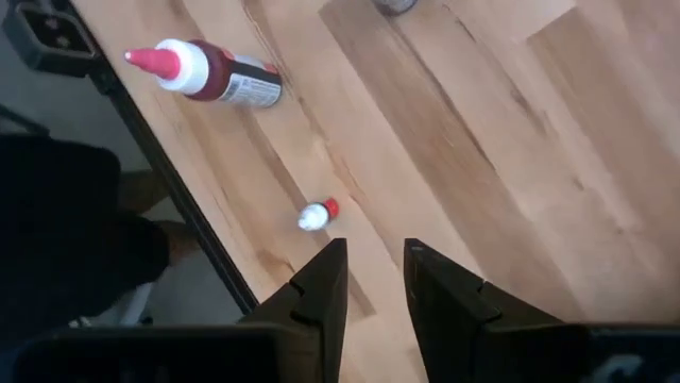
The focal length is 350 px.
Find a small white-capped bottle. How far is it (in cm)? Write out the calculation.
Pixel: (317, 216)
Edges: (315, 202), (322, 229)
Span in pixels = √((322 - 315)² + (229 - 202)²) = 28 px
True span ≈ 1.9 cm
Distance from the camera = focal length × true span / span in pixels = 350 × 1.9 / 28 = 23.8 cm
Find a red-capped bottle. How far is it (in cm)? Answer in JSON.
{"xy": [207, 73], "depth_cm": 18.9}
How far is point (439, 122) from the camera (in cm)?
23.6
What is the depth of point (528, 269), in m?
0.230
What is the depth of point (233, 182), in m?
0.293
